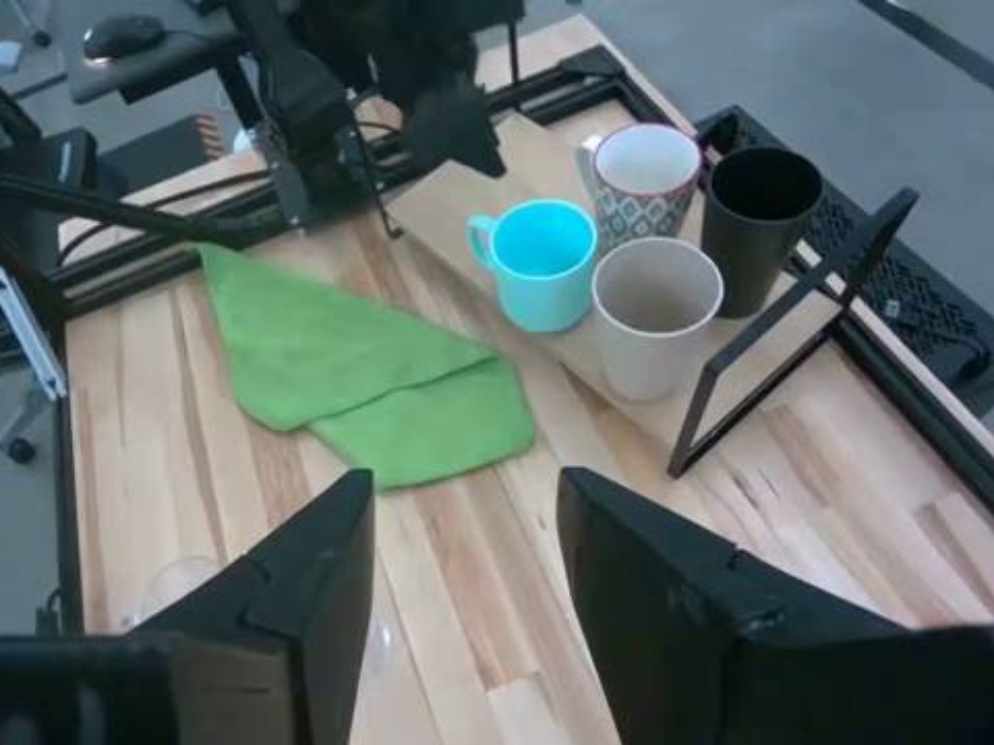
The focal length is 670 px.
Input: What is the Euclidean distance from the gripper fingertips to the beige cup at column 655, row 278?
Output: Approx. 44.1cm
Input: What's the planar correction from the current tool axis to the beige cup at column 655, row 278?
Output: Right: 17.8cm and down: 5.3cm
